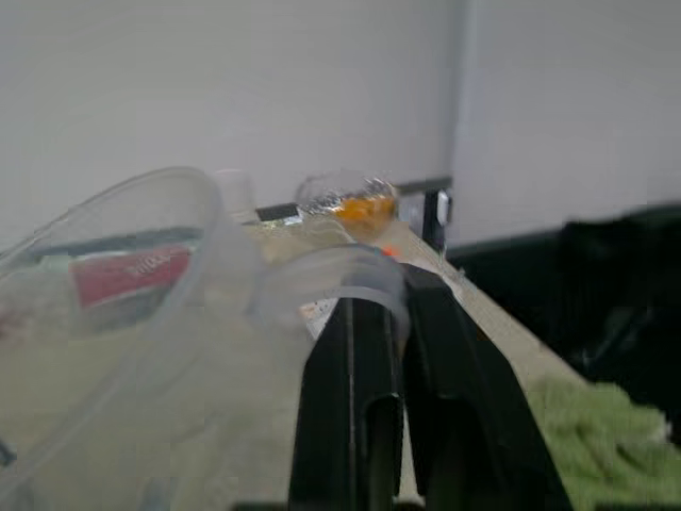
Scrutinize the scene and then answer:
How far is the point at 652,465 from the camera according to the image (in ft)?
0.945

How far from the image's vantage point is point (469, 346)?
0.221 feet

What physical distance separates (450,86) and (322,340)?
86.3 centimetres

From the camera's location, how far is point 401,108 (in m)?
0.812

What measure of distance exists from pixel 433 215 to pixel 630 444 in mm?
655

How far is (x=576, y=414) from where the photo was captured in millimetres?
312

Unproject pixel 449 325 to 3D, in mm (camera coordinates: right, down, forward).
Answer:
(19, 12, 71)

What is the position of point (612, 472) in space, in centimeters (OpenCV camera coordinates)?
(18.6, 14.7, 28.1)

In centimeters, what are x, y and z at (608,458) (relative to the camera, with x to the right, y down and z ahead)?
(18.8, 14.1, 28.8)

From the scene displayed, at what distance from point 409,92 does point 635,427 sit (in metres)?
0.671

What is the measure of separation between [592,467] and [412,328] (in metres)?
0.295

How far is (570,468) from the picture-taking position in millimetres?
281

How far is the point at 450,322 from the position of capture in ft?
0.234

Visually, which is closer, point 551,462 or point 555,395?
point 551,462

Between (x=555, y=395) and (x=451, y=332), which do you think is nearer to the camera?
(x=451, y=332)

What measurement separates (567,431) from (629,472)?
41 millimetres

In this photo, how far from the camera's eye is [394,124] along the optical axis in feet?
2.689

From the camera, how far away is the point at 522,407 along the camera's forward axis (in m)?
0.061

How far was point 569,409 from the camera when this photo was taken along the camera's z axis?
31.5 centimetres

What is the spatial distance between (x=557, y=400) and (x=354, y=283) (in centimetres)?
31.7
